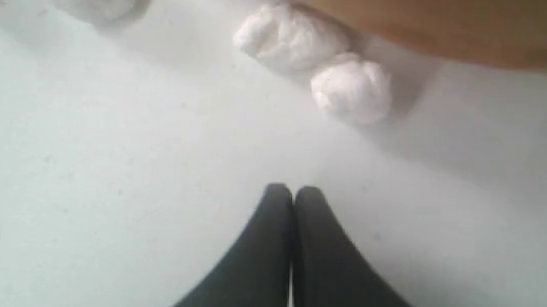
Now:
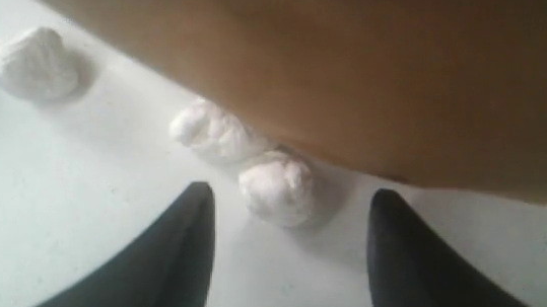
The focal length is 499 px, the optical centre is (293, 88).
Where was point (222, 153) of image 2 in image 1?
[293, 57]
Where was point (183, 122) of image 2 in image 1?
[250, 29]
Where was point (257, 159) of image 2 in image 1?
[328, 63]
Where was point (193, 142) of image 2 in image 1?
[261, 50]
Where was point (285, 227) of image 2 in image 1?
[360, 125]
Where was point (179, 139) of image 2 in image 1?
[245, 50]
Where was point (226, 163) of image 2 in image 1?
[296, 70]
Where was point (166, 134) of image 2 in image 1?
[231, 47]
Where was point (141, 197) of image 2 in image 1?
[212, 109]
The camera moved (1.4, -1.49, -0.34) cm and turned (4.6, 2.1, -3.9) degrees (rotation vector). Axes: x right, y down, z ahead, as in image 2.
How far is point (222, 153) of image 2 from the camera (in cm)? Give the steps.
Same point in image 1: (293, 57)
Lens distortion: small
With the camera's turn undone = (293, 57) rotated by (-4.6, -2.1, 3.9) degrees = (275, 97)
Shift in y = 97 - 153 = -56 px
Pixels from centre = 97 - 88 = 9 px
Depth = (focal length * move down - pixels from centre * move ahead) / shift = (499 * (-1.49) - 9 * (-0.34)) / (-56) = (-743.51 - (-3.06)) / (-56) = -740.45 / (-56) = 13.2 cm
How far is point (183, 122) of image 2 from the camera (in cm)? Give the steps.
Same point in image 1: (250, 29)
Lens distortion: small
With the camera's turn undone = (250, 29) rotated by (-4.6, -2.1, 3.9) degrees = (235, 66)
Shift in y = 66 - 122 = -56 px
Pixels from centre = 66 - 88 = -22 px
Depth = (focal length * move down - pixels from centre * move ahead) / shift = (499 * (-1.49) - (-22) * (-0.34)) / (-56) = (-743.51 - 7.48) / (-56) = -750.99 / (-56) = 13.4 cm
